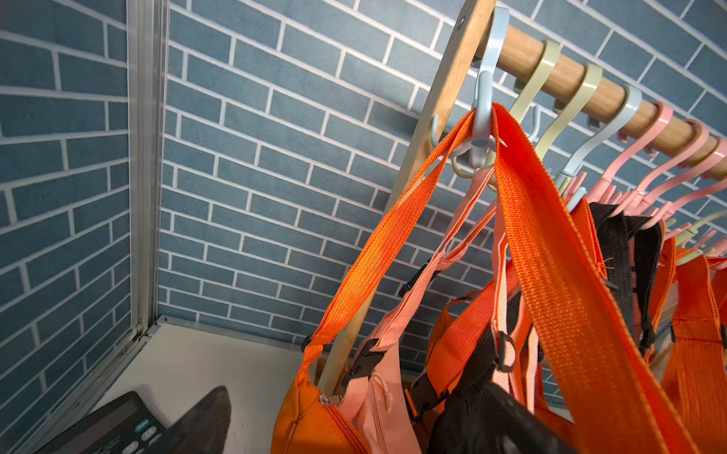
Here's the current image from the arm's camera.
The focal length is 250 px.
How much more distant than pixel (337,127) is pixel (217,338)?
102 mm

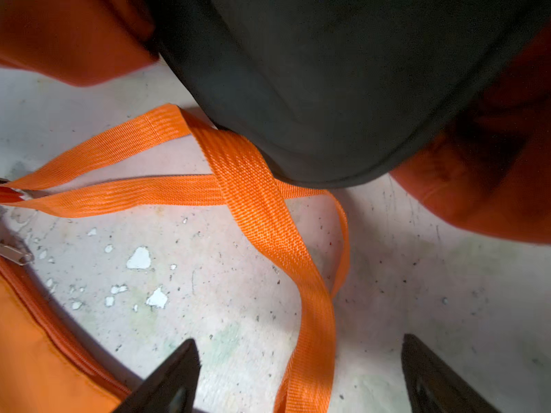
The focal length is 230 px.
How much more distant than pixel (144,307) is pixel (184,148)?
31 mm

